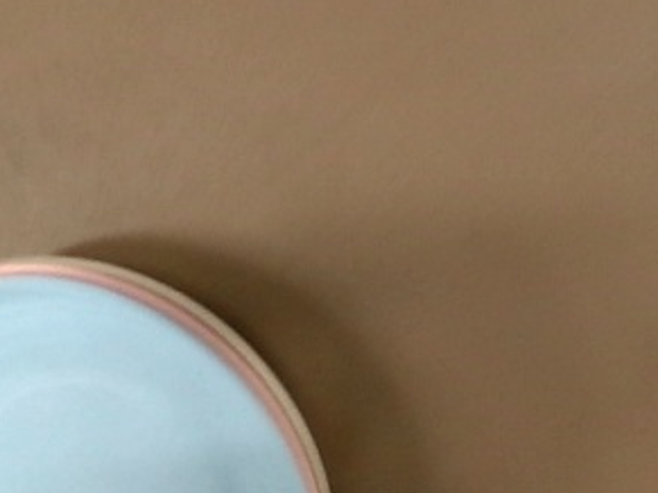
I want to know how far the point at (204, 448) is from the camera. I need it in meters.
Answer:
0.303 meters.
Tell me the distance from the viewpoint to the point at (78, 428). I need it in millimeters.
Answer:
317 millimeters.
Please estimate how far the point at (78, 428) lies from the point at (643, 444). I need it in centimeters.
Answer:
19.9 centimeters.
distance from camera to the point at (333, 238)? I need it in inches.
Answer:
12.0 inches.
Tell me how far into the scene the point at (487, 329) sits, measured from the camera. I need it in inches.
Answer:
11.6 inches.
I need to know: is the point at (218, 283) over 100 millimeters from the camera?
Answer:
Yes.
